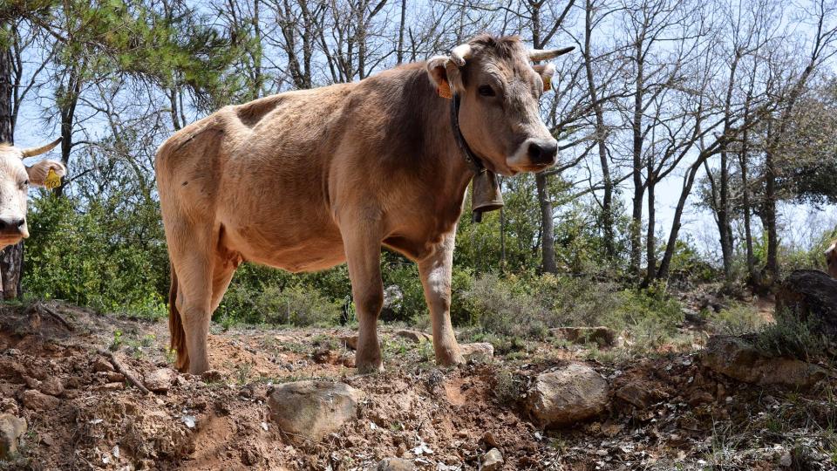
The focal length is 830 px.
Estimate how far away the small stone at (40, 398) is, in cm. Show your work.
Endpoints: (21, 395), (56, 406)
Physical size ≈ 21.8 cm
Size in the image = √((56 − 21)² + (406 − 395)²) = 37 px
Depth = focal length × physical size ÷ size in the image = 830 × 21.8 ÷ 37 = 489.0 cm
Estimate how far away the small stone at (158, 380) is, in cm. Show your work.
Endpoints: (144, 377), (176, 377)
Physical size ≈ 20.9 cm
Size in the image = 176 − 144 = 32 px
Depth = focal length × physical size ÷ size in the image = 830 × 20.9 ÷ 32 = 542.1 cm
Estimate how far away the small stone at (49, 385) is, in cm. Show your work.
Endpoints: (38, 387), (64, 387)
Physical size ≈ 15.7 cm
Size in the image = 64 − 38 = 26 px
Depth = focal length × physical size ÷ size in the image = 830 × 15.7 ÷ 26 = 501.2 cm
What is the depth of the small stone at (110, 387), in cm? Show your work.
Endpoints: (95, 388), (124, 385)
Physical size ≈ 18.5 cm
Size in the image = √((124 − 95)² + (388 − 385)²) = 29 px
Depth = focal length × physical size ÷ size in the image = 830 × 18.5 ÷ 29 = 529.5 cm
